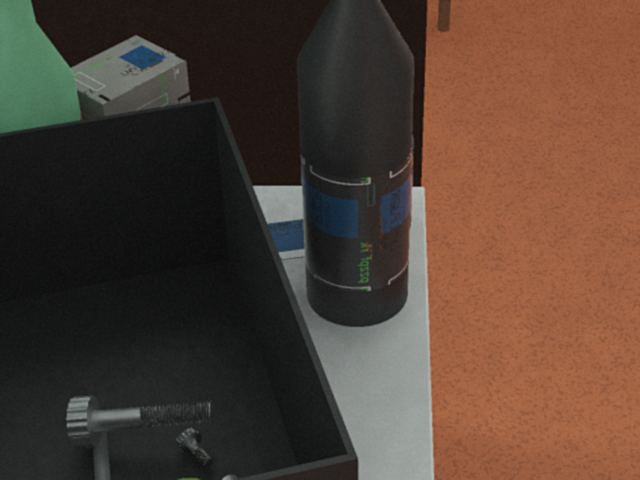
Of pixel (194, 275) and the bolt located at (192, 444), which lies nearer to the camera?
1: the bolt located at (192, 444) 2: pixel (194, 275)
-> 1
Of pixel (32, 446) and pixel (143, 44), which lies nearer to the camera?
1: pixel (32, 446) 2: pixel (143, 44)
-> 1
What is the distance between the camera and pixel (113, 155)?
1: 142.3 cm 2: 101.2 cm
-> 2
For this image, is pixel (129, 286) less than 60 cm away from the camera?
1: Yes 2: No
-> 2
What is the Euclidean distance between pixel (194, 275) and the bolt located at (192, 444)?
1: 21.0 cm 2: 13.5 cm 3: 8.7 cm
-> 1
Distance of pixel (129, 286) relative to pixel (249, 282)?
1: 14.0 cm 2: 5.8 cm 3: 21.6 cm 4: 9.0 cm
-> 1
Is it more than 70 cm from the camera to pixel (29, 328)?
1: Yes 2: No
-> 1
